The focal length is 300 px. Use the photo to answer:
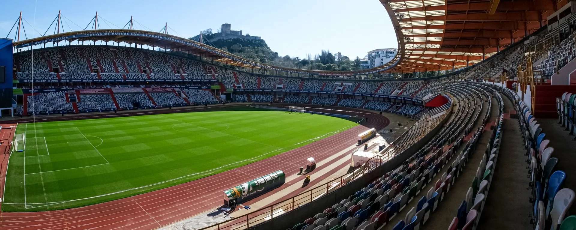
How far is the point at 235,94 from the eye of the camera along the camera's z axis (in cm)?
7256

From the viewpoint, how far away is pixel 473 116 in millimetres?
19094

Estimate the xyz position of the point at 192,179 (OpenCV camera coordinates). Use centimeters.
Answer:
(-633, 424, 2012)

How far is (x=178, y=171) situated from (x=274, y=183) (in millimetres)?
7320

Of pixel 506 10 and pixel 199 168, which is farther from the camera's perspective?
pixel 506 10

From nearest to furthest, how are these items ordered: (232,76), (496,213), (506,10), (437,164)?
1. (496,213)
2. (437,164)
3. (506,10)
4. (232,76)

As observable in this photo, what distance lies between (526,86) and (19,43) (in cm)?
6109

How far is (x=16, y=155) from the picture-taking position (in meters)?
23.8

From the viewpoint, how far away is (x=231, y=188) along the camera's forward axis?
16766 mm

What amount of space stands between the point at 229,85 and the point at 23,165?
51440 millimetres

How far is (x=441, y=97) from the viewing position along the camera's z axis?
37.3 meters

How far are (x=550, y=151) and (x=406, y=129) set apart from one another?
108 ft

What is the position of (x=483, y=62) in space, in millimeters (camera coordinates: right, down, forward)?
(26898, -7236, 42031)

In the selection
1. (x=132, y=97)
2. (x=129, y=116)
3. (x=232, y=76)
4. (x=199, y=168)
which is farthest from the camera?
(x=232, y=76)

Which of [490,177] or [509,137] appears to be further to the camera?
[509,137]

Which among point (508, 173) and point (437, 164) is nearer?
point (508, 173)

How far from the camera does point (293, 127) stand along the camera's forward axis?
1537 inches

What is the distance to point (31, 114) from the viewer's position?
43250 mm

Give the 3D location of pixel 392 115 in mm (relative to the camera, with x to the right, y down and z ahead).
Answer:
(18087, 52, 52906)

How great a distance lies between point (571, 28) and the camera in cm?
2053

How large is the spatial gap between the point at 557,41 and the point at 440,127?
9.90m

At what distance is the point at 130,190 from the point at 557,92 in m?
20.8

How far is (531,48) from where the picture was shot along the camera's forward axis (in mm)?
25766
